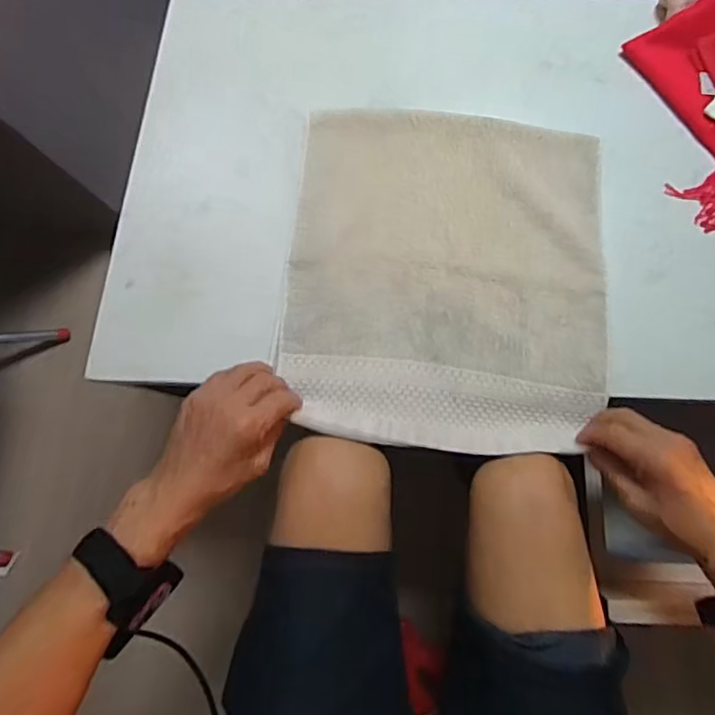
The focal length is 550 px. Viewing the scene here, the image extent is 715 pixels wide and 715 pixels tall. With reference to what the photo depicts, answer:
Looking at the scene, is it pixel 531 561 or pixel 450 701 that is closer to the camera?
pixel 531 561

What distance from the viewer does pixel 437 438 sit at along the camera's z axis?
539mm

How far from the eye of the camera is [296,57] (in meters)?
0.62

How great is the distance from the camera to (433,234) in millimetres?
574

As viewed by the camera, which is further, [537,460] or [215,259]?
[215,259]

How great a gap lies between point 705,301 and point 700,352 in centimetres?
5.3

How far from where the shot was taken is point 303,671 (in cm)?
53.6

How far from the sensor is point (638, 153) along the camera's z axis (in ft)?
1.88

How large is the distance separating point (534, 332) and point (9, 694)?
0.47 metres

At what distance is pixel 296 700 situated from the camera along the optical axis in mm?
533

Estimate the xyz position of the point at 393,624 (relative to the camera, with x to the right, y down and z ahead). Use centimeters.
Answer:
(3.9, 23.5, 56.9)

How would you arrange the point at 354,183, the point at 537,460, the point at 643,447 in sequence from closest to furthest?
the point at 643,447 < the point at 537,460 < the point at 354,183

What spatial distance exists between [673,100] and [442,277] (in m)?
0.35

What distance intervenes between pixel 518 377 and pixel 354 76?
39.7cm

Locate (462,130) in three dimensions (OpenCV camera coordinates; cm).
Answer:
(12.0, -26.2, 58.3)

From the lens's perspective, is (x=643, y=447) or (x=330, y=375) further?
(x=330, y=375)

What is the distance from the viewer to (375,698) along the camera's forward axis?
0.55 m

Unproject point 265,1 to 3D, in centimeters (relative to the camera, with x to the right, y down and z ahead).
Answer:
(-11.1, -43.1, 60.8)

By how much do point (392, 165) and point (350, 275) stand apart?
0.14 m

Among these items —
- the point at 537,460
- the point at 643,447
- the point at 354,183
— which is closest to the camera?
the point at 643,447

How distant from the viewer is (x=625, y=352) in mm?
569

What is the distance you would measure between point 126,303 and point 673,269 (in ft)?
1.88

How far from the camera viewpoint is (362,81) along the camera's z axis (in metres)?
0.61
